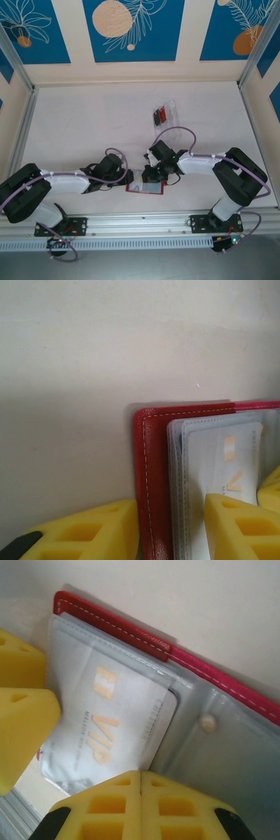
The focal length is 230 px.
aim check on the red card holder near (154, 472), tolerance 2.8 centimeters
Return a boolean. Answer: True
